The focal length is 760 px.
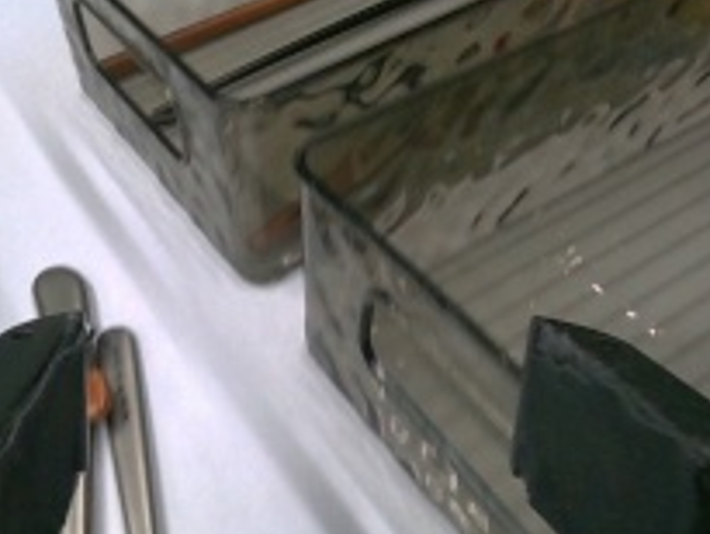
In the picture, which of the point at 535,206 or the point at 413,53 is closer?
the point at 413,53

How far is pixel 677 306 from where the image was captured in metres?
0.256

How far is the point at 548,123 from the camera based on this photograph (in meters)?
0.252

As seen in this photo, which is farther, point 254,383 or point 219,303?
point 219,303

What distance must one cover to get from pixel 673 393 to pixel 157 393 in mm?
175

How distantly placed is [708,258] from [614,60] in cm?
7.3

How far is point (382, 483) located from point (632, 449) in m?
0.139

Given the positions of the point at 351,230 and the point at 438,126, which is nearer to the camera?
the point at 351,230

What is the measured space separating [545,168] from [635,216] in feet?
0.129

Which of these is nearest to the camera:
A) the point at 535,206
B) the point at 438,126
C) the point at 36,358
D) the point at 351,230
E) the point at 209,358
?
the point at 36,358

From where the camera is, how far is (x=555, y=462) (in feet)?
0.314

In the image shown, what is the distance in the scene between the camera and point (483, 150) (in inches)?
9.41

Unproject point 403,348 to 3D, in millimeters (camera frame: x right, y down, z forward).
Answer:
(11, 19, 180)

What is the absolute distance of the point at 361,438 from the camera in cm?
22.1

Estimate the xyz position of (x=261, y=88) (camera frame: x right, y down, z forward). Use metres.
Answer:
(-0.042, -0.077, 0.329)

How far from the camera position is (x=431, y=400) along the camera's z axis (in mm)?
181

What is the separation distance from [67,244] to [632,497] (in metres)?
0.234

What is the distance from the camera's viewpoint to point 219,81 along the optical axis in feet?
1.079

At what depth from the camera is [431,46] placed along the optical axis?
0.751ft

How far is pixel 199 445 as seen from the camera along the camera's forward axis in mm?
217

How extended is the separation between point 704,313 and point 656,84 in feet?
0.261

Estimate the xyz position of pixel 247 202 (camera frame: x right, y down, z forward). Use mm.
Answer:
(-33, -19, 229)

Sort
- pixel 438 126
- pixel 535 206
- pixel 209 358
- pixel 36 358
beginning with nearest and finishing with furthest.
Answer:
pixel 36 358, pixel 438 126, pixel 209 358, pixel 535 206
